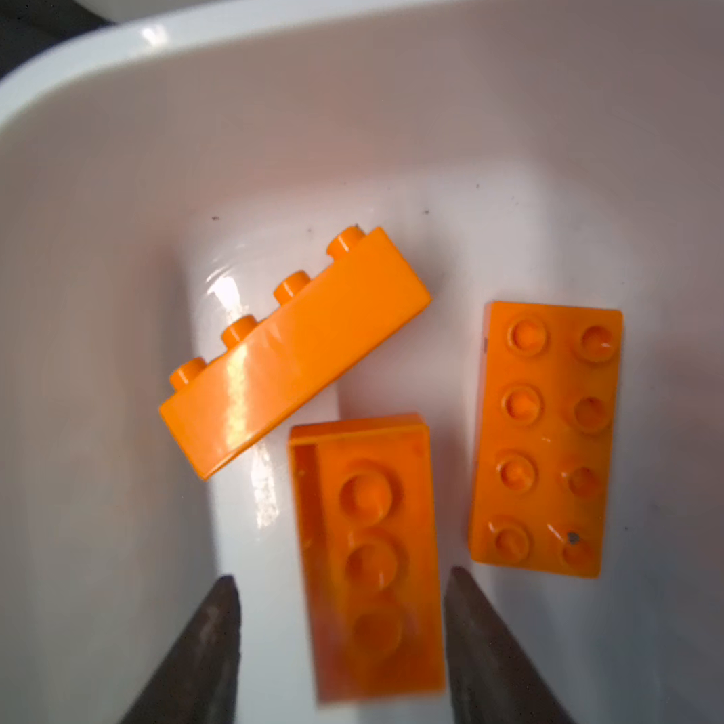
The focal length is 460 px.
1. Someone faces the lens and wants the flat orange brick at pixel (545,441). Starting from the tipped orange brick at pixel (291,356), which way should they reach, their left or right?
left
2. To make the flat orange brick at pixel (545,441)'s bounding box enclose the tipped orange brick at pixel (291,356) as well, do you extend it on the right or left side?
left
